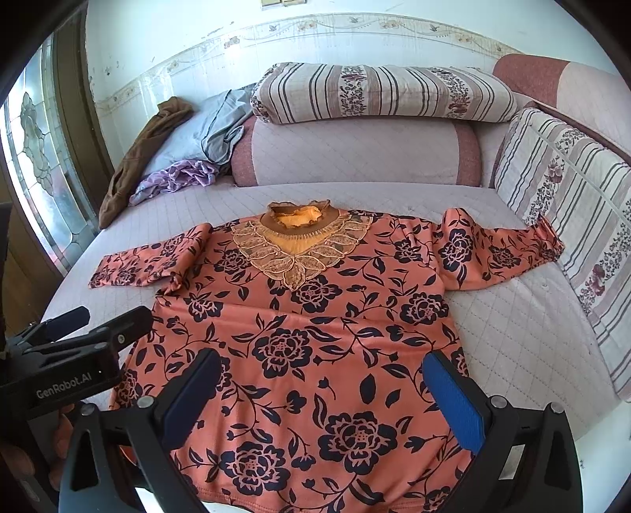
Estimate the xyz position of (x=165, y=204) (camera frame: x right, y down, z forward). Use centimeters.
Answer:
(-49.8, -23.0, 65.5)

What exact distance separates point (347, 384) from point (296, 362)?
2.55 inches

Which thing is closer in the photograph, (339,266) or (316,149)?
(339,266)

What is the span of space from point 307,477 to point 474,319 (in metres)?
0.334

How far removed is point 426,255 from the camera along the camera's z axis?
15.70 inches

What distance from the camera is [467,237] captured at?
396mm

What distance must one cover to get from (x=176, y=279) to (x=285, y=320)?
214 millimetres

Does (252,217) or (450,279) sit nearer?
(450,279)

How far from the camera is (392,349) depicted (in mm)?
270

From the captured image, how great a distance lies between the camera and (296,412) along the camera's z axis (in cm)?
22.9

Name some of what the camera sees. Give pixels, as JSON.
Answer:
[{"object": "striped cushion", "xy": [571, 220]}]

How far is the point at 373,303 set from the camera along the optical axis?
33.7 cm

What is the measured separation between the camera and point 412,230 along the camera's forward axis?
0.452 metres

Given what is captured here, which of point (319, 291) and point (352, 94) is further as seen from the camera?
point (352, 94)

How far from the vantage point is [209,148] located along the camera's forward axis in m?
0.629

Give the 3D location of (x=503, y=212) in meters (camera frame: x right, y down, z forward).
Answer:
(0.576, -0.195, 0.573)

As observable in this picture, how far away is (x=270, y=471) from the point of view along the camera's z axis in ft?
0.601

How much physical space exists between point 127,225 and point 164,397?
0.791 meters
